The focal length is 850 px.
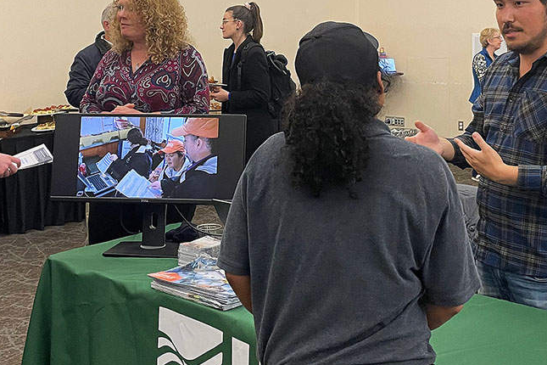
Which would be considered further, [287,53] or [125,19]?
[287,53]

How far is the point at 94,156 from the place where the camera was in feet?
8.44

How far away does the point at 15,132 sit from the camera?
607cm

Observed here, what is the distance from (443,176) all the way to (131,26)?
2.17 metres

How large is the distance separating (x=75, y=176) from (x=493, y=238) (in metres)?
1.23

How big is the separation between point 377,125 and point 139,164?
135cm

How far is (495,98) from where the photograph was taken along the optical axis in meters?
2.20

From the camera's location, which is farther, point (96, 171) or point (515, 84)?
point (96, 171)

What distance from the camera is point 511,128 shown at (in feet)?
6.97

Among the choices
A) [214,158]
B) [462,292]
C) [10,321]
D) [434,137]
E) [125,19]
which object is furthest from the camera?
[10,321]

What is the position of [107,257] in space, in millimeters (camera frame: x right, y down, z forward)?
(-483, 219, 2533)

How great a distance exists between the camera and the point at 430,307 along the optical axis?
137 centimetres

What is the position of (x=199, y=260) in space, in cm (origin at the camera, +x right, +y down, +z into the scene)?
(-20, 21, 230)

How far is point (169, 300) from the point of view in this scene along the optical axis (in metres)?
2.15

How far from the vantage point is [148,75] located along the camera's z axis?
3285 millimetres

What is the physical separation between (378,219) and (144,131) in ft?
4.60

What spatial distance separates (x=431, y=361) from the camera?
1.35 meters

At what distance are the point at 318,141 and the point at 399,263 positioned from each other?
23 centimetres

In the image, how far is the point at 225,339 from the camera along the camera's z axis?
199cm

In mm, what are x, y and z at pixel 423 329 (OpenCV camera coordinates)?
(238, 234, 1344)

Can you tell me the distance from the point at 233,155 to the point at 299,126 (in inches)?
48.8

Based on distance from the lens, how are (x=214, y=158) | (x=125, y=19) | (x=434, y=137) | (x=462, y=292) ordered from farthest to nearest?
(x=125, y=19)
(x=214, y=158)
(x=434, y=137)
(x=462, y=292)

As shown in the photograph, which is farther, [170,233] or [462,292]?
[170,233]
